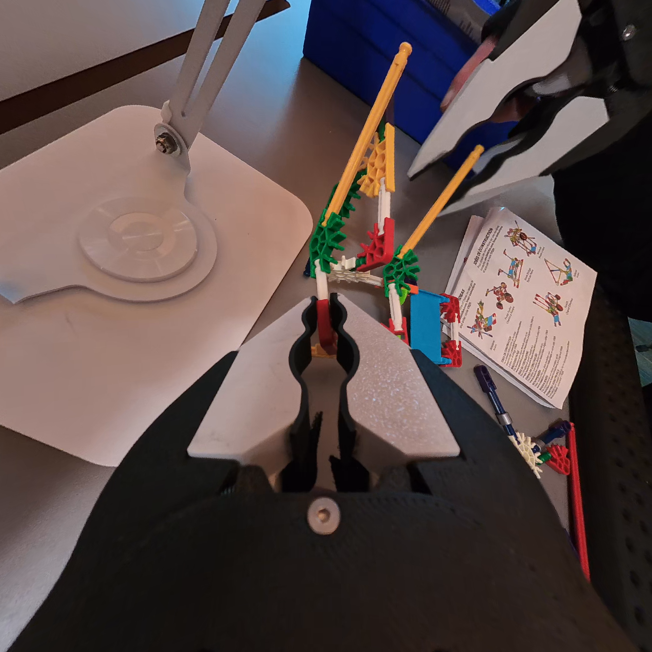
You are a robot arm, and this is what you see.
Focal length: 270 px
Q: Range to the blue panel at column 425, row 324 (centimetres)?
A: 22.5 cm
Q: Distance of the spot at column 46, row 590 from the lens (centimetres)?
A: 11.2 cm
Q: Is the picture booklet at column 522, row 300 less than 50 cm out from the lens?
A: yep
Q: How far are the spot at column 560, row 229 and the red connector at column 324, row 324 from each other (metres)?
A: 0.435 m
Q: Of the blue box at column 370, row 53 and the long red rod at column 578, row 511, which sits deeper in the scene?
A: the blue box
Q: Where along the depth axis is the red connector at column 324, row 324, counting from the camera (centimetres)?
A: 13.3 cm
